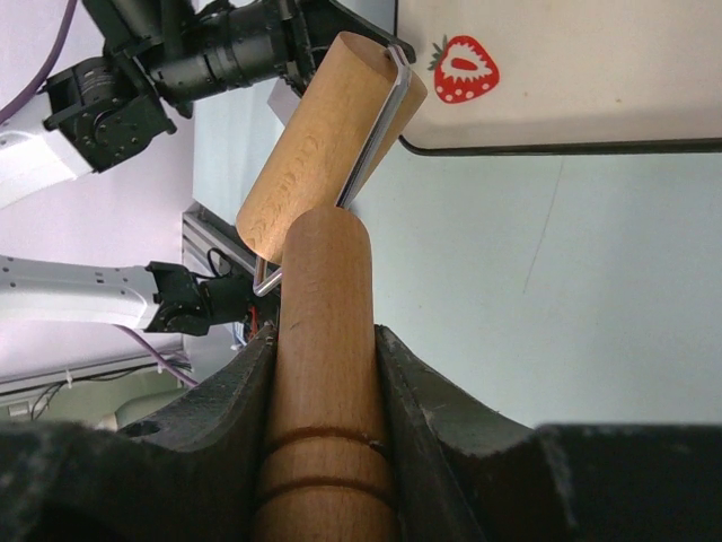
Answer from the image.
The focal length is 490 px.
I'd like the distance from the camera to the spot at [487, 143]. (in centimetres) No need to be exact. Close to 34 cm.
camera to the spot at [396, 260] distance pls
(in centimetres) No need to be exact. 44 cm from the camera.
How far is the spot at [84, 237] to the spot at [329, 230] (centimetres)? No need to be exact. Close to 82 cm.
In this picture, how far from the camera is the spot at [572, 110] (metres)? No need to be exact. 0.29 m, roughly.
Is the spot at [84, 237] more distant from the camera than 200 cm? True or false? false
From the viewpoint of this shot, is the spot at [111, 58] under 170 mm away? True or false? false
